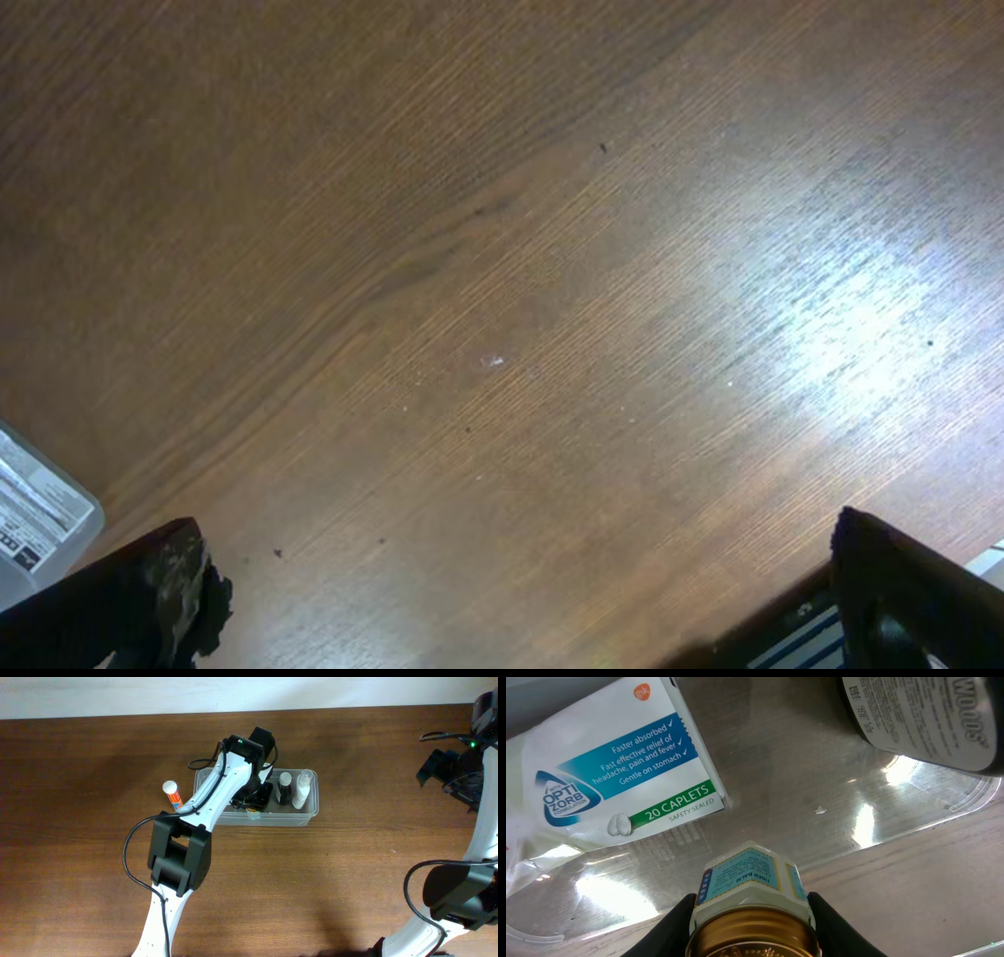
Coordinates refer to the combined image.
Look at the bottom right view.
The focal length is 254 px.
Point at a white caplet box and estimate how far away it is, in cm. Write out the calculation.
Pixel: (624, 763)
Edge pixels: (571, 705), (622, 844)
Size in pixels = √((622 − 571)² + (844 − 705)²) = 148 px
Actual size ≈ 4.5 cm
Distance from the camera = focal length × actual size / size in pixels = 254 × 4.5 / 148 = 7.7 cm
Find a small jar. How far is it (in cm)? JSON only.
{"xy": [748, 881], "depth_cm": 7.9}
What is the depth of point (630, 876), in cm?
13.8
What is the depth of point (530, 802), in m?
0.08
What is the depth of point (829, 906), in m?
0.08
